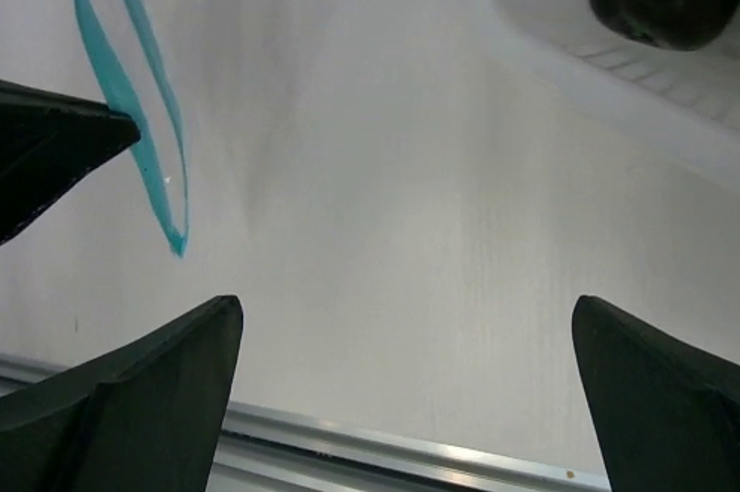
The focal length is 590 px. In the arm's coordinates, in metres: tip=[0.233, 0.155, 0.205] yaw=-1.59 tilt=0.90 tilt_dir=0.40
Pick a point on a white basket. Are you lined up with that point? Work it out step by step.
White basket: at (703, 107)
Going straight down, the gripper lands at: (571, 243)
Offset right in the image: about 0.065 m
Offset up in the image: about 0.058 m
Image right, in the arm's axes = (cos(yaw), sin(yaw)) = (cos(-1.59), sin(-1.59)) = (-0.019, -1.000)
Image up, in the arm's axes = (-sin(yaw), cos(yaw)) = (1.000, -0.019)
Move = offset right * image right + offset up * image up = 0.065 * (-0.019, -1.000) + 0.058 * (1.000, -0.019) = (0.057, -0.066) m
Goal = tip + move = (0.233, 0.155) + (0.057, -0.066) = (0.290, 0.089) m
Distance to move = sqrt(0.057^2 + (-0.066)^2) = 0.087 m
Lined up (within 0.02 m)? 0.087 >= 0.02, so no
